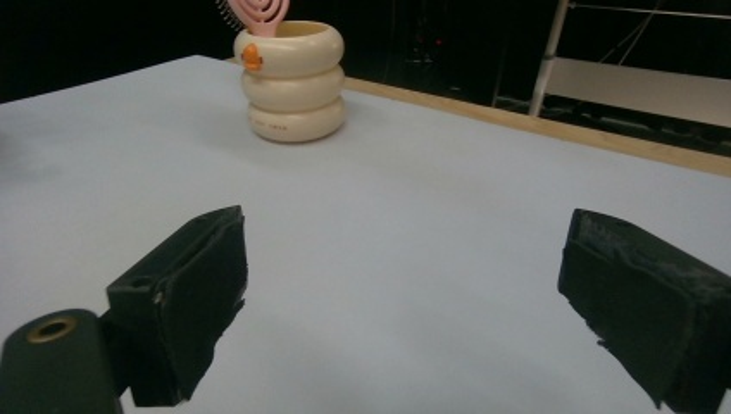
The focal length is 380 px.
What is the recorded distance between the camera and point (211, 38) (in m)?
0.899

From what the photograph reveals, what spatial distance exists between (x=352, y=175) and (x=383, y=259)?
10.7cm

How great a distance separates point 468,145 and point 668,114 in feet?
4.760

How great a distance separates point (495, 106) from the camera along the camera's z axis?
66.56 inches

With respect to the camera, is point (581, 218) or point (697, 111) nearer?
point (581, 218)

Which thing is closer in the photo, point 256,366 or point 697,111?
point 256,366

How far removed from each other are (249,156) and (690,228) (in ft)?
1.180

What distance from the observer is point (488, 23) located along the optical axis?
5.341 feet

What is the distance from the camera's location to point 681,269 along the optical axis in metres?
0.064

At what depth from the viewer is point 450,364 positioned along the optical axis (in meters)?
0.183

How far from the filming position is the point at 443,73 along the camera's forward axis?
79.79 inches

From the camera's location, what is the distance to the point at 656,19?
141.6 cm

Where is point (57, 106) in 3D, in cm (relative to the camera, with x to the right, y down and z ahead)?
(-38.1, -12.5, 46.1)

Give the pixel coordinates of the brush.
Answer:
[261,14]

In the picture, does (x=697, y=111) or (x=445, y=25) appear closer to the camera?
(x=697, y=111)

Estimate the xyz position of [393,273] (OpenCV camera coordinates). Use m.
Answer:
(0.018, 0.041, 0.233)

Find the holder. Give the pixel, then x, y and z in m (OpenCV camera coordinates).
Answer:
(292, 80), at (-0.065, -0.113, 0.336)

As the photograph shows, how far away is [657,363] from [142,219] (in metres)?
0.303

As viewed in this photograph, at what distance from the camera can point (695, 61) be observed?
141.2 centimetres
